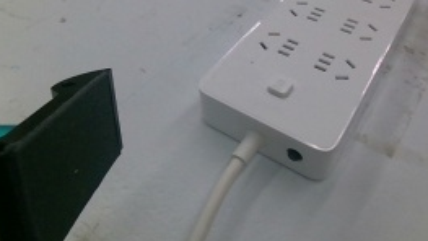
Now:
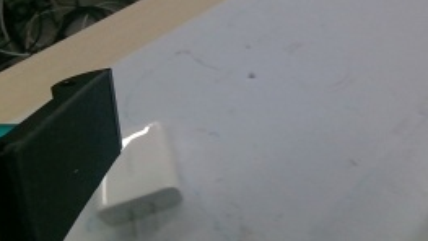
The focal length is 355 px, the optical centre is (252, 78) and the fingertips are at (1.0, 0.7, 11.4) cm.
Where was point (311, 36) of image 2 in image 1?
out of view
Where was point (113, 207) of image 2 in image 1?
out of view
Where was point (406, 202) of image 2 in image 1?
[182, 91]
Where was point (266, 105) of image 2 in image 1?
[71, 39]
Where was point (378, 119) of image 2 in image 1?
[171, 37]
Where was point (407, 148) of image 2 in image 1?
[192, 54]
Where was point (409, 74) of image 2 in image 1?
[205, 3]
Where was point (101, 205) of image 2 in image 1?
out of view
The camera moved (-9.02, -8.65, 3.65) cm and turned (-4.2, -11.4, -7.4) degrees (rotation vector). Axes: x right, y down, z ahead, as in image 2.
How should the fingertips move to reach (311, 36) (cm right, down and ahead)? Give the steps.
Match in image 1: out of view, so can't triangulate
Estimated depth ≈ 30.5 cm
Right of the camera = (x − centre x) × depth ÷ focal length = (311 − 252) × 30.5 ÷ 355 = 5.1 cm
Down from the camera = (y − centre y) × depth ÷ focal length = (36 − 78) × 30.5 ÷ 355 = -3.6 cm
From the fingertips = (right, down, depth) − fingertips = (5.1, -3.6, 30.5) − (1.0, 0.7, 11.4) = (4.1, -4.3, 19.1) cm
Would closing now pinch that exact spot? no
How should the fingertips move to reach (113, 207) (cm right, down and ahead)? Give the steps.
Match in image 1: out of view, so can't triangulate
Estimated depth ≈ 19.6 cm
Right of the camera = (x − centre x) × depth ÷ focal length = (113 − 252) × 19.6 ÷ 355 = -7.7 cm
Down from the camera = (y − centre y) × depth ÷ focal length = (207 − 78) × 19.6 ÷ 355 = 7.1 cm
From the fingertips = (right, down, depth) − fingertips = (-7.7, 7.1, 19.6) − (1.0, 0.7, 11.4) = (-8.7, 6.4, 8.2) cm
Would closing now pinch that exact spot? no
